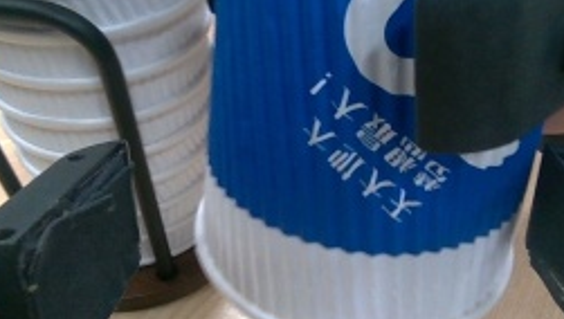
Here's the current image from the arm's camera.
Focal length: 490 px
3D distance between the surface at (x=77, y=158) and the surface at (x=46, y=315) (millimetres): 35
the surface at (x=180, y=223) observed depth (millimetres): 201
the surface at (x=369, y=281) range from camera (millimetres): 75
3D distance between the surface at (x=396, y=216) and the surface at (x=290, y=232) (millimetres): 17
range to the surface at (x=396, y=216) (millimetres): 73
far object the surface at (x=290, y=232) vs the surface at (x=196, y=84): surface at (x=196, y=84)
